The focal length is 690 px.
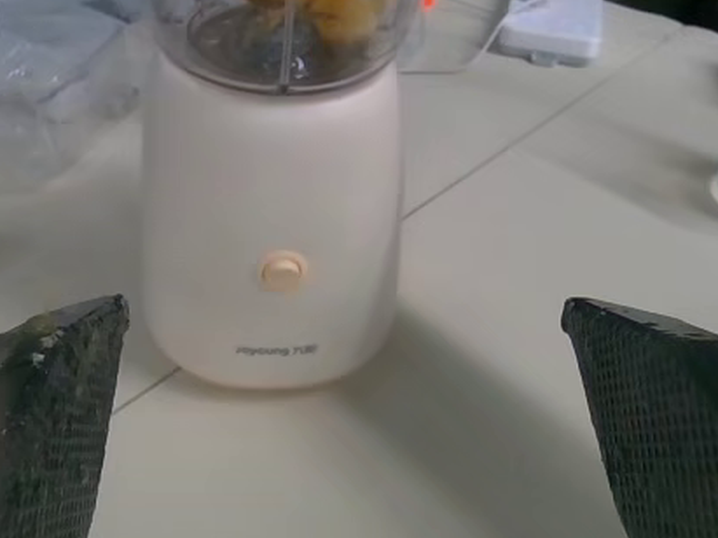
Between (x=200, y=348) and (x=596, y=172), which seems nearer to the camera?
(x=200, y=348)

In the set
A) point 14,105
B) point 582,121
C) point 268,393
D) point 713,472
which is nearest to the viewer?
point 713,472

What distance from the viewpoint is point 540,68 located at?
62.8 centimetres

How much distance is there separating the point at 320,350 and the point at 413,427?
0.056m

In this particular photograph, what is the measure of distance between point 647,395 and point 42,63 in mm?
501

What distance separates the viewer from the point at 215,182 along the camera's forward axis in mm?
266

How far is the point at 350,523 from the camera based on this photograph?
285 mm

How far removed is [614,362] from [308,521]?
0.219m

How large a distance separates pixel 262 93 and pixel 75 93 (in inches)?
11.04

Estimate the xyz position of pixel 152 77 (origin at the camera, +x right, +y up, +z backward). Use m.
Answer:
(-0.082, 0.076, -0.266)

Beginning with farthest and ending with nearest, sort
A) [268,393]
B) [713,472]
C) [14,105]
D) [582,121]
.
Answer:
[582,121], [14,105], [268,393], [713,472]

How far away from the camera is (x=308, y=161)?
0.868 ft

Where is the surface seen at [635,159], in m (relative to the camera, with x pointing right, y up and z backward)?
(0.200, 0.080, -0.524)

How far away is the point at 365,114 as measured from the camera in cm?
27.3

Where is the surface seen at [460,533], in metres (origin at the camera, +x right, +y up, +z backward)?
(0.041, -0.108, -0.286)

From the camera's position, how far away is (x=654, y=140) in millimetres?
547

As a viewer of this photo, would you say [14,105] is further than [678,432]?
Yes

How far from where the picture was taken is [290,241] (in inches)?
11.00

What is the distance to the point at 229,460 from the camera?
30.2cm

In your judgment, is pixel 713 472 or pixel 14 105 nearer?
pixel 713 472

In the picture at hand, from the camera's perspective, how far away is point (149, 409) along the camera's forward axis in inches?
12.51

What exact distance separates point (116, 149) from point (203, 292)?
232mm

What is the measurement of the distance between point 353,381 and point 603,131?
1.070 ft
